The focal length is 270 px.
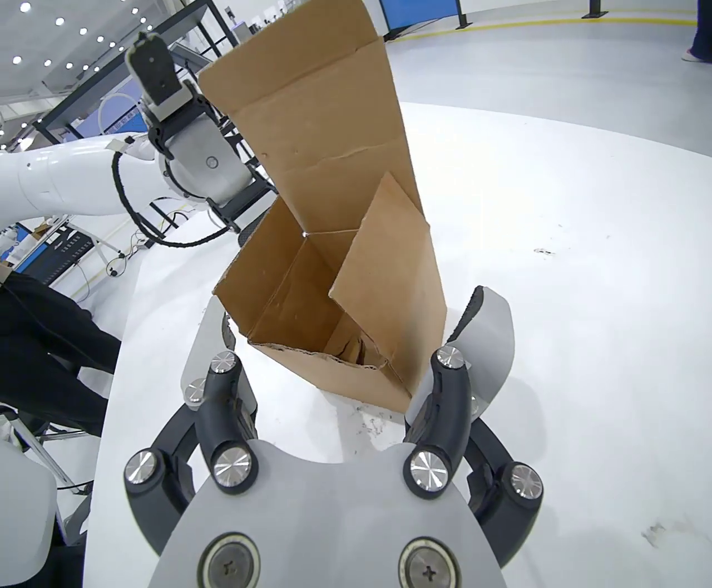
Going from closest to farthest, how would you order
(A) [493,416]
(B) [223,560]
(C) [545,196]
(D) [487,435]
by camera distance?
(B) [223,560] → (D) [487,435] → (A) [493,416] → (C) [545,196]

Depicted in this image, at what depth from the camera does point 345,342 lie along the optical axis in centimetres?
20.7

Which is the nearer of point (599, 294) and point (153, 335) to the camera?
point (599, 294)

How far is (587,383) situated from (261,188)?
0.798ft

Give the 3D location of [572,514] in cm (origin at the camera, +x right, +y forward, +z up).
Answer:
(10.7, 10.3, -9.6)

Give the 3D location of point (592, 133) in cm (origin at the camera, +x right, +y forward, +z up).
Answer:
(23.6, 20.9, 14.4)

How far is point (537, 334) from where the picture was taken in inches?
5.96

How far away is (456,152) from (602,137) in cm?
13.1

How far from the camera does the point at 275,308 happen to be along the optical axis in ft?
0.561

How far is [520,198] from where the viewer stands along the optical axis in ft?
0.695

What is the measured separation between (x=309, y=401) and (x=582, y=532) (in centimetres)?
16.3

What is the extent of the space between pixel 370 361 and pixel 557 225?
173mm

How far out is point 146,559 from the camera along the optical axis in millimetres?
184

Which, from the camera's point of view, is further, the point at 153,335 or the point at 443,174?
the point at 153,335

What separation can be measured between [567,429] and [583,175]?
0.199m

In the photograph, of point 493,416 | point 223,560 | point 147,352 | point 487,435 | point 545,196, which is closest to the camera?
point 223,560

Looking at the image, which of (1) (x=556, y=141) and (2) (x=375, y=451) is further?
(1) (x=556, y=141)

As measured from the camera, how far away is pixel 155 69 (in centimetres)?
13.4

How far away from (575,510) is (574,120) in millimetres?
1793

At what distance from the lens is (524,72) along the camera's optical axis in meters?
1.573

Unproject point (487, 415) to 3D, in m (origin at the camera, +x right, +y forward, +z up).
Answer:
(0.086, 0.141, -0.067)

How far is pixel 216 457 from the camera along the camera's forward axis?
6.1 centimetres

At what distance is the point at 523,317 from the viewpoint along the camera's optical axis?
161mm
